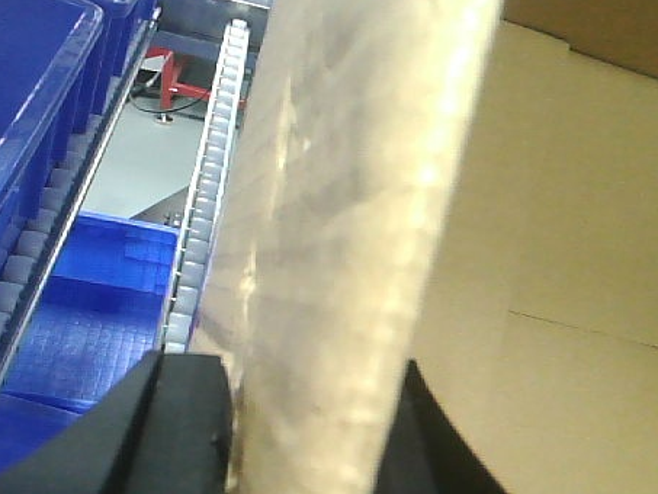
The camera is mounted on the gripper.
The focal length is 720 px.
distance the point at (353, 400) and the point at (329, 480)
(in meters)
0.009

Estimate the real-world distance between the point at (39, 127) and the point at (558, 79). (in meters)
0.322

Please report the distance between the lens and the point at (329, 480). (in meters)
0.073

Can you tell how far the point at (523, 374) is from the camera (meters)?
0.338

So is the point at (558, 79) further from the camera than 0.2 m, would you say? Write 1 for yes and 0 for no.
1

What's the distance from my viewpoint to the point at (353, 400) (meters)?
0.071

